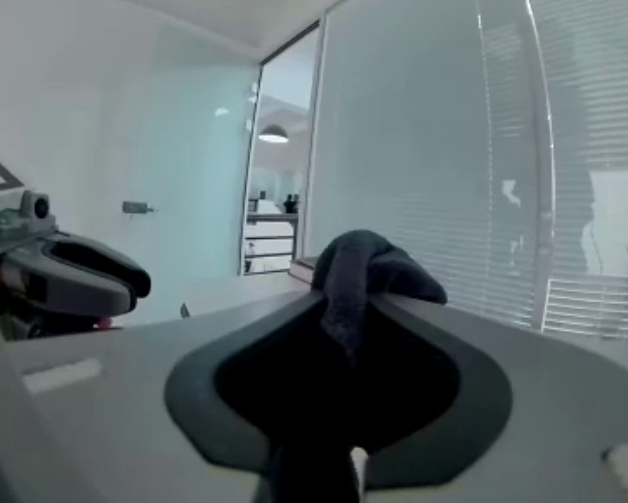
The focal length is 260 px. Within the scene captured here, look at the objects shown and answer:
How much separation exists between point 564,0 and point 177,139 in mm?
2318

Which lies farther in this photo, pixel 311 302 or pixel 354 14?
pixel 354 14

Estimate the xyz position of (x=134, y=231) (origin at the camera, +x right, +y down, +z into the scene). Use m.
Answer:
(-1.296, -0.075, 1.769)

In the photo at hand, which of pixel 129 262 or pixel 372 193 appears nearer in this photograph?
pixel 129 262

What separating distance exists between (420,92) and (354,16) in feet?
2.274

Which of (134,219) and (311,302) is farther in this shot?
(134,219)

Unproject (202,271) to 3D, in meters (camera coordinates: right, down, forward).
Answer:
(-0.900, 0.187, 2.144)

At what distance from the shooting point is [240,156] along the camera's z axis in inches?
82.11

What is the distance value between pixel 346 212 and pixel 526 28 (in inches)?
40.34

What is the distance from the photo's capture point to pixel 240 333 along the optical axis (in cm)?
8.1

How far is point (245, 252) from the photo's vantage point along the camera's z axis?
2.339 metres

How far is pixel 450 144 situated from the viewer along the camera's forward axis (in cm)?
75.4

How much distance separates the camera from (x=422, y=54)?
76.0 cm

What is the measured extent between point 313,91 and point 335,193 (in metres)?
0.656

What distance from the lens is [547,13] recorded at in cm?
38.1

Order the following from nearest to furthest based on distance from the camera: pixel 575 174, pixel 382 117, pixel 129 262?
pixel 129 262
pixel 575 174
pixel 382 117

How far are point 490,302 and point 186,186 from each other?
6.650ft

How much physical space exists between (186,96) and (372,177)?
163.5cm

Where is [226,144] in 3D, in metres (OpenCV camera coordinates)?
(-0.740, -0.832, 1.990)

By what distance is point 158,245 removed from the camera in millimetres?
1892

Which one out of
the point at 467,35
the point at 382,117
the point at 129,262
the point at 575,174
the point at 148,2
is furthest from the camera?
the point at 148,2

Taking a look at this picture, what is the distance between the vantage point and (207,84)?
1.741m

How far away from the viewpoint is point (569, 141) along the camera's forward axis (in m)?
0.465
